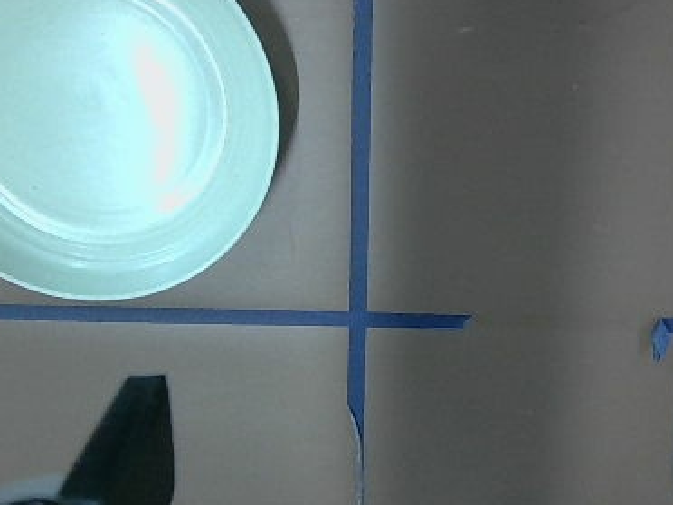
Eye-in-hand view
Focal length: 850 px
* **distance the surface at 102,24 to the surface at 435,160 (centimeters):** 18
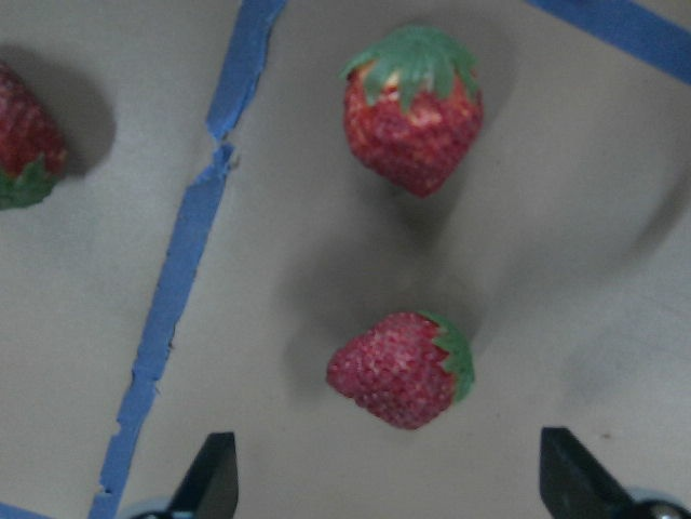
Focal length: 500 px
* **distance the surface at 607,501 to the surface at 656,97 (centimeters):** 10
